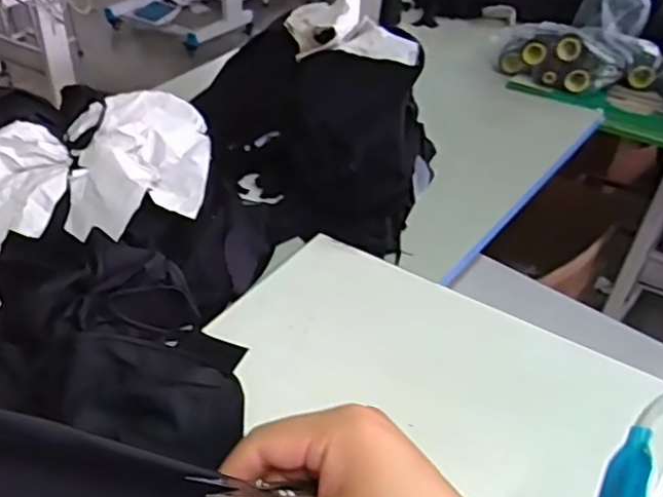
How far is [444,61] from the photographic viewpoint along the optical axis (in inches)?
65.95

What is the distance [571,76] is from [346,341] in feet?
3.034

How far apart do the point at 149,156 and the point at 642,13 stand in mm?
1085

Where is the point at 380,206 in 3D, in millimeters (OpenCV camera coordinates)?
(66, -57, 944)

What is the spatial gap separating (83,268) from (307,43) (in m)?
0.577

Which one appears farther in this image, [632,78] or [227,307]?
[632,78]

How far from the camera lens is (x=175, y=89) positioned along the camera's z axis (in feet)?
4.777

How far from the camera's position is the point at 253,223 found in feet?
3.091

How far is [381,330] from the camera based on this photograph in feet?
2.614

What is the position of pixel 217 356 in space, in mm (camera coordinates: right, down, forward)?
(-140, 133, 767)

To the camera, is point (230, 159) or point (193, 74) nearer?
point (230, 159)

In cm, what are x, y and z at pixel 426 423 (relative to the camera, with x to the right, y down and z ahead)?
(10.1, 19.1, 70.5)

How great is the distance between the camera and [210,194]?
2.913ft

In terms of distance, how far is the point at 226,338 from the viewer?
31.39 inches

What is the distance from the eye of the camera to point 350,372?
2.496ft

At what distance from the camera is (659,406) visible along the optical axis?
0.391 m

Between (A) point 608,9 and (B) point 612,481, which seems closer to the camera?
(B) point 612,481

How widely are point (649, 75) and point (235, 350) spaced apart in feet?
3.673

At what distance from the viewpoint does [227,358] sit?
0.764 metres

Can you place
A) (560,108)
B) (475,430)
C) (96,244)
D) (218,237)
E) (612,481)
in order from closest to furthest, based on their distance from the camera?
(612,481) < (475,430) < (96,244) < (218,237) < (560,108)

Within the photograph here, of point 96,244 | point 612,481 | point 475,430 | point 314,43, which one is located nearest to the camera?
point 612,481

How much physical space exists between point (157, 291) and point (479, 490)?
0.418 meters

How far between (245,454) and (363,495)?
0.057 metres
